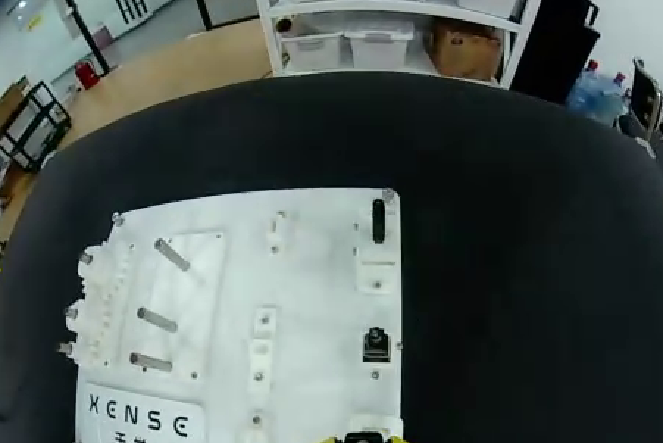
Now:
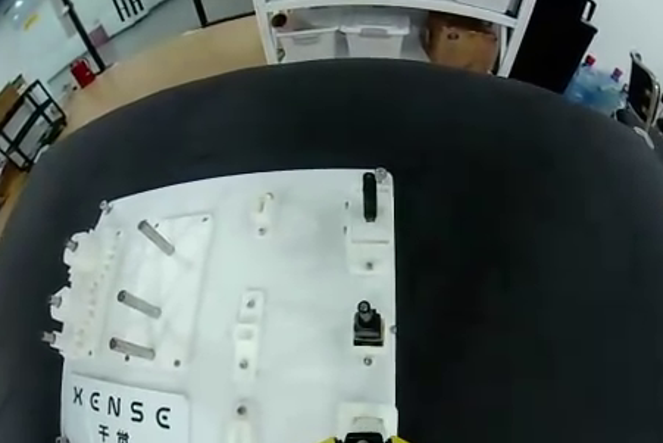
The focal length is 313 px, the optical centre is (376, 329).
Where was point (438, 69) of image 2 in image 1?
[444, 83]
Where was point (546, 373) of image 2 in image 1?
[543, 385]
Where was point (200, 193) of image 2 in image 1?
[213, 210]
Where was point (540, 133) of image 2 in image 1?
[542, 149]
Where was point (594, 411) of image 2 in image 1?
[589, 421]
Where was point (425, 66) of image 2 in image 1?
[431, 80]
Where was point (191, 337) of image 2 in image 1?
[208, 351]
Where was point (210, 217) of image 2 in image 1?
[224, 234]
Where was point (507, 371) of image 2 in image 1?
[506, 384]
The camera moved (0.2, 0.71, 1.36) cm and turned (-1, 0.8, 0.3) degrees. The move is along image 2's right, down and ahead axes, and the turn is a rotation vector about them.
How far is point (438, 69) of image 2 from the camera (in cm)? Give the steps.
In image 1: (444, 83)
Lens distortion: too large to triangulate
Depth by eye ≈ 28.4 cm
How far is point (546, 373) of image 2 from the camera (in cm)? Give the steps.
In image 1: (543, 385)
Lens distortion: too large to triangulate
Depth by eye ≈ 19.7 cm
